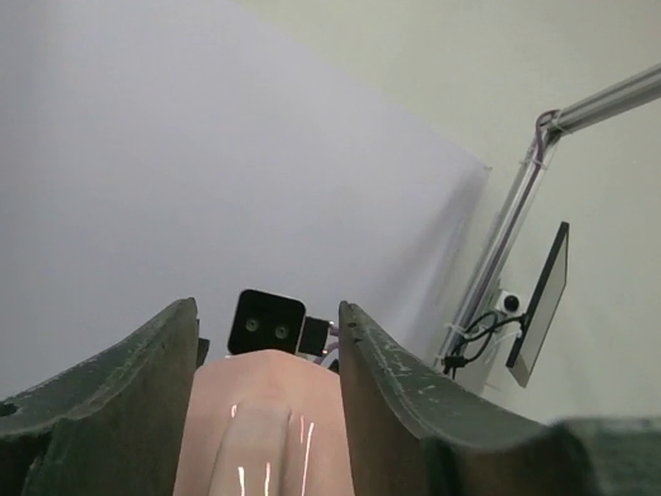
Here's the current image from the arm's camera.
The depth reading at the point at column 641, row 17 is 121.6cm.
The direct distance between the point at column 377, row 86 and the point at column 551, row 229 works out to 46.3cm.
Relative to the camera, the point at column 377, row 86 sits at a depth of 98.4cm.
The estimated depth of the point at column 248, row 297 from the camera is 32.9cm.
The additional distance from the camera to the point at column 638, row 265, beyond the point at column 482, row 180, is 16.3cm.
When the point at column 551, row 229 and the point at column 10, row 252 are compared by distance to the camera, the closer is the point at column 10, row 252.
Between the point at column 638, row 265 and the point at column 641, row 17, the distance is 53.3cm.
